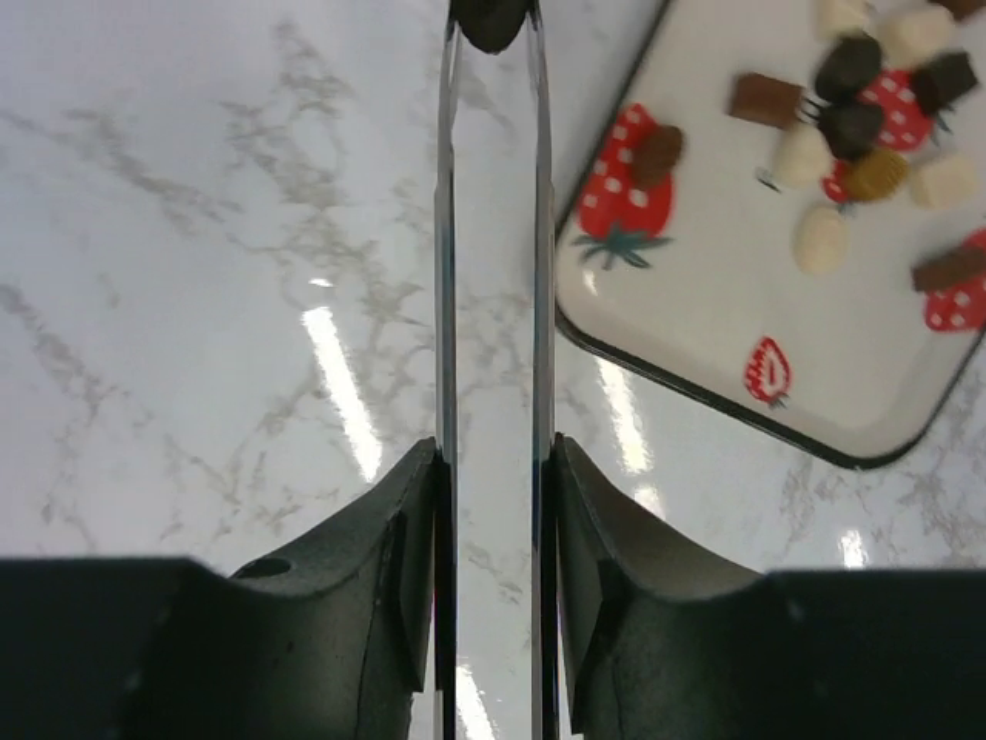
How far should I advance the hand so its fingertips are level with the strawberry tray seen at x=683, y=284 in metres? Roughly is fine.
0.18
From the tips of the fingers, how far forward along the approach axis is the chocolate seen at x=768, y=100 in metres? Roughly is fine.
0.23
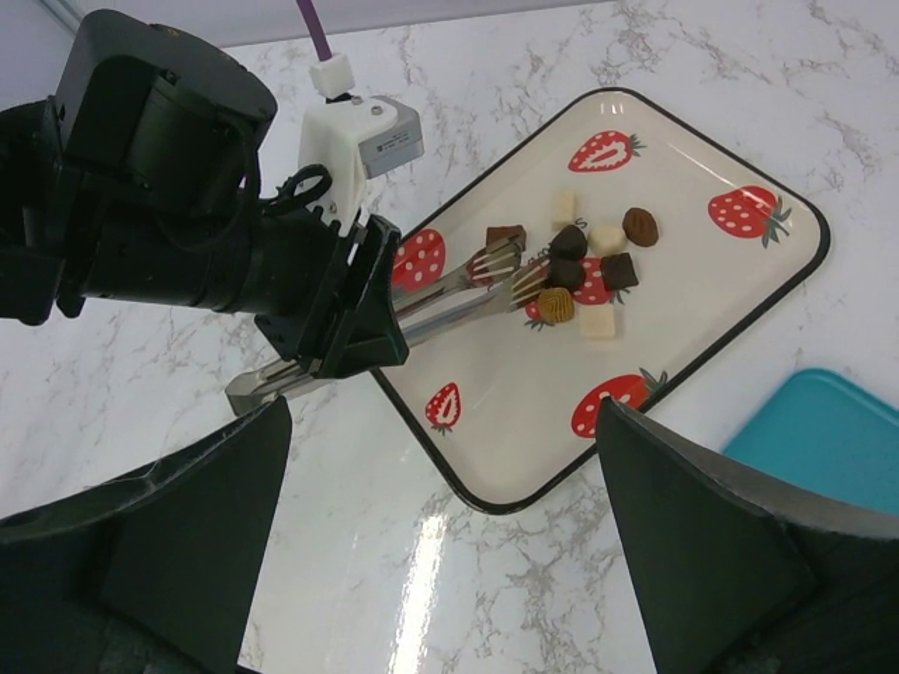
How far should I advance the hand so its fingertips are level with the strawberry-print tray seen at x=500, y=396 in metres? Roughly is fine.
0.17
From the tips of the fingers, how far forward along the approach axis is the chocolate seen at x=569, y=245 in metres? Roughly is fine.
0.28
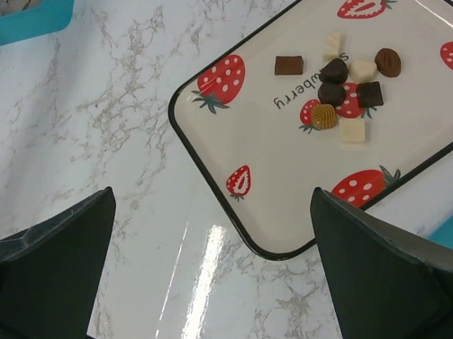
How far should I advance the hand so its fingertips are level with the chocolate seen at x=334, y=73 in metres? Roughly is fine.
0.26
From the tips of the fingers, how far forward along the approach axis is the strawberry-printed tray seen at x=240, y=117 in metres? Roughly is fine.
0.25
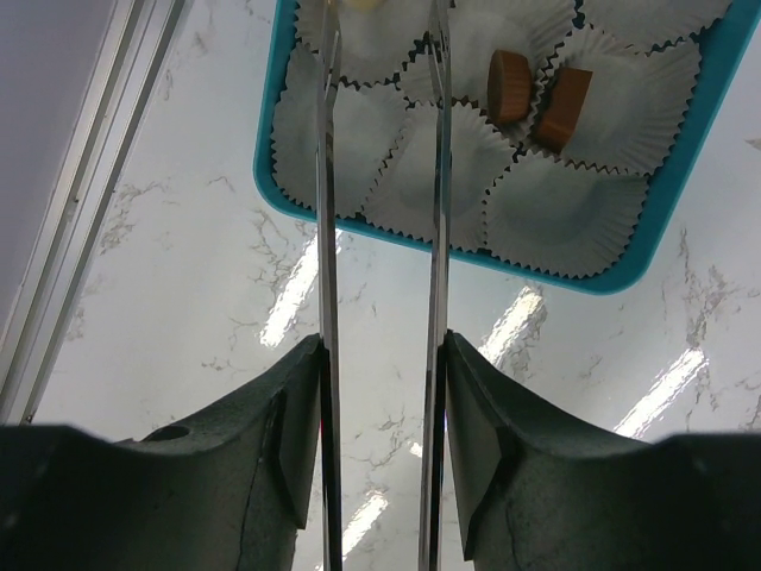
How far should I advance the hand so its fingertips are level with the tray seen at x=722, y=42 in metres? Roughly is fine.
0.12
